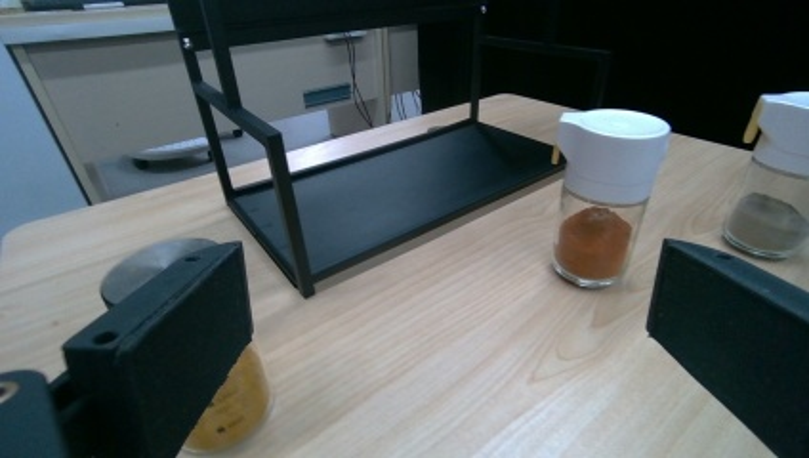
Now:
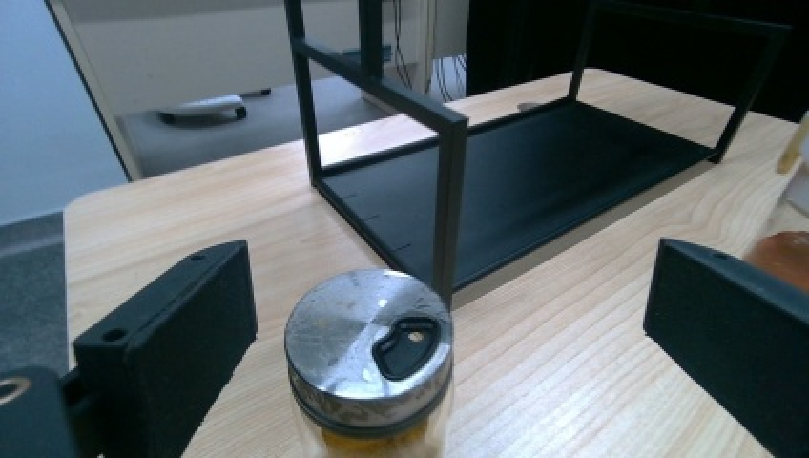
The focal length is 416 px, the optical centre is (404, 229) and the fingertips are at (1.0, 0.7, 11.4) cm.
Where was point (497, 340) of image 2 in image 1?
[347, 312]
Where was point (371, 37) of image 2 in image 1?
[227, 79]
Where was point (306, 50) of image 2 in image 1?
[202, 93]
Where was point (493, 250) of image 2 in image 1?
[359, 244]
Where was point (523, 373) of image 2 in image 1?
[362, 333]
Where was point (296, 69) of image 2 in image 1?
[200, 109]
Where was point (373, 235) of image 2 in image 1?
[265, 239]
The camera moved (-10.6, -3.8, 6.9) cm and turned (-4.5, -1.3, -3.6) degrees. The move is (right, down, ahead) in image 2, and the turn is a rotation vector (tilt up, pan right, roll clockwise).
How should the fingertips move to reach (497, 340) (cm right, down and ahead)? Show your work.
Same point in image 1: (347, 312)
Lens distortion: small
Without the rotation = (347, 312) rotated by (4.5, 1.3, 3.6) degrees = (353, 275)
Parallax in x = 353 - 497 = -144 px
Pixels from centre = 353 - 404 = -51 px
Depth = (focal length * move right - pixels from centre * move ahead) / parallax = (416 * (-10.6) - (-51) * 6.9) / (-144) = (-4409.6 - (-351.9)) / (-144) = -4057.7 / (-144) = 28.2 cm
Right of the camera = (x - centre x) * depth / focal length = (497 - 404) * 28.2 / 416 = 6.3 cm
Down from the camera = (y - centre y) * depth / focal length = (340 - 229) * 28.2 / 416 = 7.5 cm
From the fingertips = (right, down, depth) - fingertips = (6.3, 7.5, 28.2) - (1.0, 0.7, 11.4) = (5.3, 6.8, 16.8) cm
Is that point where the fingertips would close? no
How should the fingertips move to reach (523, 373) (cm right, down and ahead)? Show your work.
Same point in image 1: (362, 333)
Lens distortion: small
Without the rotation = (362, 333) rotated by (4.5, 1.3, 3.6) degrees = (367, 296)
Parallax in x = 367 - 523 = -156 px
Pixels from centre = 367 - 404 = -37 px
Depth = (focal length * move right - pixels from centre * move ahead) / parallax = (416 * (-10.6) - (-37) * 6.9) / (-156) = (-4409.6 - (-255.3)) / (-156) = -4154.3 / (-156) = 26.6 cm
Right of the camera = (x - centre x) * depth / focal length = (523 - 404) * 26.6 / 416 = 7.6 cm
Down from the camera = (y - centre y) * depth / focal length = (373 - 229) * 26.6 / 416 = 9.2 cm
From the fingertips = (right, down, depth) - fingertips = (7.6, 9.2, 26.6) - (1.0, 0.7, 11.4) = (6.6, 8.5, 15.2) cm
Is that point where the fingertips would close? no
